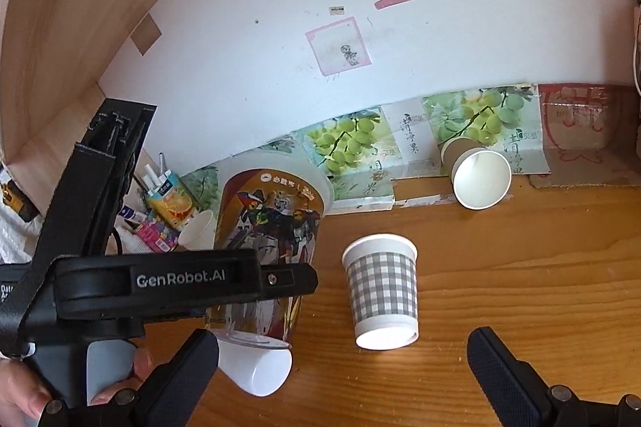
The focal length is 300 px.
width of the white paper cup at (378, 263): 6cm
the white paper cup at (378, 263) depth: 25cm
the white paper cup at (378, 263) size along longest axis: 10cm
